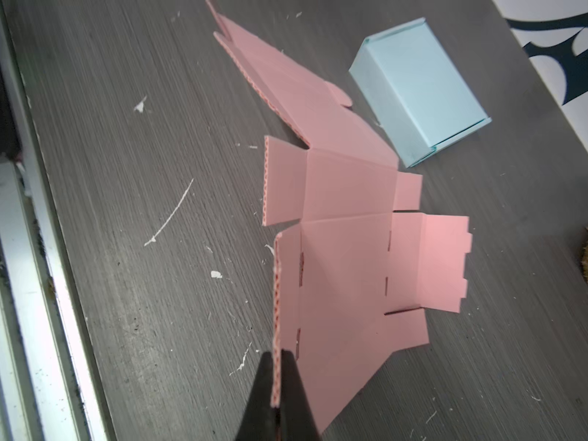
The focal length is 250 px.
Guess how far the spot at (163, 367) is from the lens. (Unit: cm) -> I'd estimate 21.1 centimetres.
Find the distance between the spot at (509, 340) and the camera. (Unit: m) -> Its depth is about 0.305 metres.
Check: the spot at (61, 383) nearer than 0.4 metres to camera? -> yep
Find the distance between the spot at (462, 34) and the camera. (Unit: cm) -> It's roughly 42.1 centimetres from the lens.
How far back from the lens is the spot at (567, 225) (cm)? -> Roughly 37.3 centimetres from the viewpoint.
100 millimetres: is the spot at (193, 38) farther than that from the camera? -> yep
